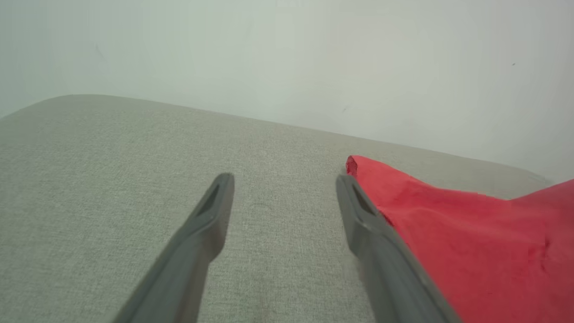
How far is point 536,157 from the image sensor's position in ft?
2.560

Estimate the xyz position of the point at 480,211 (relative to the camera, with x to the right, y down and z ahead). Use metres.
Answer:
(0.229, 0.059, 0.303)

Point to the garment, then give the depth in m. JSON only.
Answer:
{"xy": [465, 247], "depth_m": 0.252}

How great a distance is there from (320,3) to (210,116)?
33.7cm

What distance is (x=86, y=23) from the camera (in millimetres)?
498

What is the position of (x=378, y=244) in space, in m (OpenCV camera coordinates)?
(0.028, 0.026, 0.079)

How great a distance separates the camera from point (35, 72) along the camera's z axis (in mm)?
530

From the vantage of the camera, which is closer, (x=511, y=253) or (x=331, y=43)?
(x=511, y=253)

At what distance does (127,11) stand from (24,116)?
30.8 centimetres

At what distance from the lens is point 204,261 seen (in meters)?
0.075

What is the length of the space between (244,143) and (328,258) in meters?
0.196

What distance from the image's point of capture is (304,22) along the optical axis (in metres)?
0.547

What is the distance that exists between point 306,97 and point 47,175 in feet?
1.684

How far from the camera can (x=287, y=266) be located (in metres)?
0.205

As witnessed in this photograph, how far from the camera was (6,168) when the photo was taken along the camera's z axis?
0.731 feet

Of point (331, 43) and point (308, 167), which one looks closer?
point (308, 167)

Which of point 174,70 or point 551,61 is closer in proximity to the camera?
point 174,70

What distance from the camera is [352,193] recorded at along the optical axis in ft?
0.326
